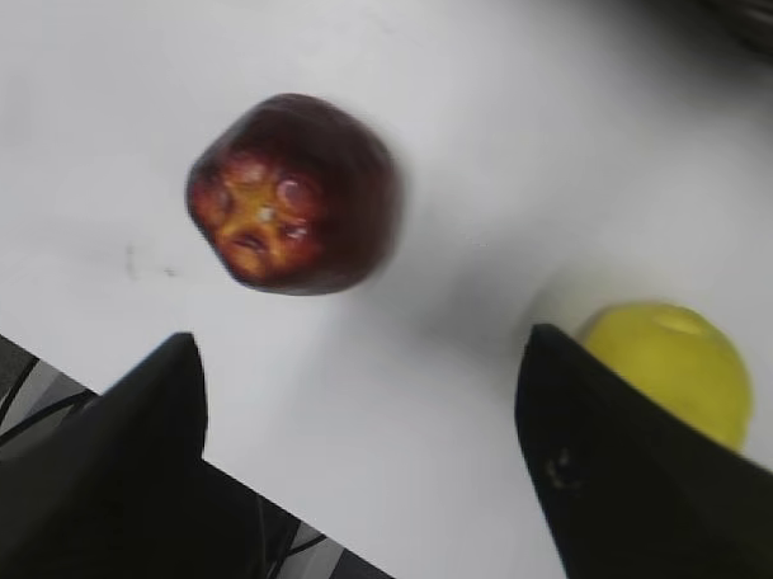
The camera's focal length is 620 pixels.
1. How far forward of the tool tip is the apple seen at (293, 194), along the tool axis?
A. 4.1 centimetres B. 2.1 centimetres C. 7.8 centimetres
C
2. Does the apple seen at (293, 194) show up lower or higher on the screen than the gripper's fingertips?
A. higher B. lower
A
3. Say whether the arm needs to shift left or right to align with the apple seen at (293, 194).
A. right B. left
B
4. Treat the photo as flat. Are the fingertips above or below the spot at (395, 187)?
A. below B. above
A
